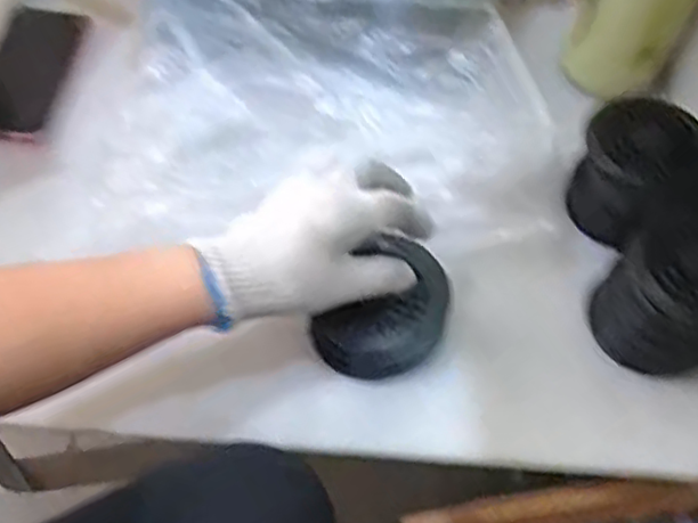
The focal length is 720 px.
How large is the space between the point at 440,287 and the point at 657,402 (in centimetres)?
19.7

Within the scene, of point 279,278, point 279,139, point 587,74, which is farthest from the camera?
point 587,74

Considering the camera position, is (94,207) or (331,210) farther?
(94,207)

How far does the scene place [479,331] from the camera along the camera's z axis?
0.587 m

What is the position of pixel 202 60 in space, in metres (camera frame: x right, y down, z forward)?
(-0.119, -0.163, 0.581)

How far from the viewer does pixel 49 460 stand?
0.906m

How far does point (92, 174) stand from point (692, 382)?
1.639 feet

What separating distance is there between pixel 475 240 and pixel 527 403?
0.135 m

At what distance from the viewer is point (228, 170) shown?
564mm

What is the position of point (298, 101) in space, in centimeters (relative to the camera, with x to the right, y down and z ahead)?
(-4.2, -13.3, 59.9)

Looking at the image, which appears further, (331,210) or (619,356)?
(619,356)

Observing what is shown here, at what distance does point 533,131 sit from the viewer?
55.2cm

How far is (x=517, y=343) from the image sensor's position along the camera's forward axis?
23.05 inches

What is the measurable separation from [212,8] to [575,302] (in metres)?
0.384

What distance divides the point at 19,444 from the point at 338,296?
0.594 m

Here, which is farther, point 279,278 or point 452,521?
point 452,521

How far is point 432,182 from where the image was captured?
562 mm

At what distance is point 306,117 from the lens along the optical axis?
59.6cm

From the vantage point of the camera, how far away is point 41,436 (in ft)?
2.900

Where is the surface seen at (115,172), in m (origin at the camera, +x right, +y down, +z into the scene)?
(-0.184, -0.070, 0.565)

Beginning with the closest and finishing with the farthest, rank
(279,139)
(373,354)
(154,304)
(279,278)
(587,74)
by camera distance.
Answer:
1. (154,304)
2. (279,278)
3. (373,354)
4. (279,139)
5. (587,74)

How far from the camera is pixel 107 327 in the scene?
395 mm

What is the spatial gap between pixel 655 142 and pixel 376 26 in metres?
0.254
